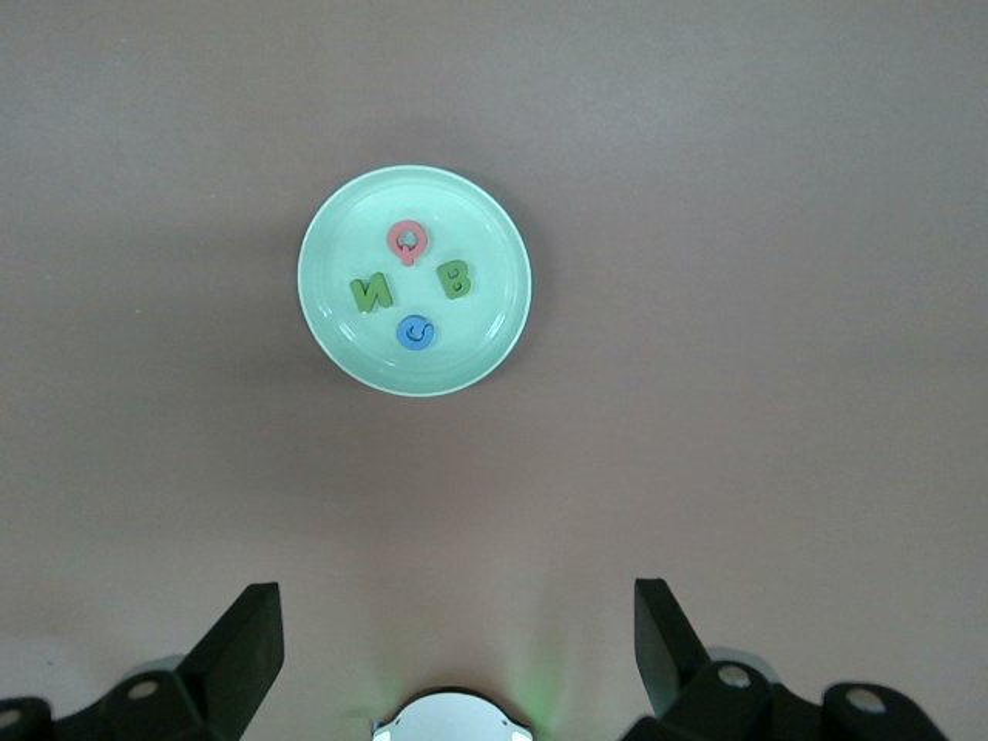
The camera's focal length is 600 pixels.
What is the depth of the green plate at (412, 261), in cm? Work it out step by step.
True size ~ 19.6 cm
Edge pixels: (298, 280), (530, 280)
Size in the image = 530 - 298 = 232 px
Depth = focal length * true size / size in the image = 600 * 19.6 / 232 = 50.7 cm
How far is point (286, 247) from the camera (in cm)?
52.1
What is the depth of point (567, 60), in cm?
47.1
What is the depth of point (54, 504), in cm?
60.8
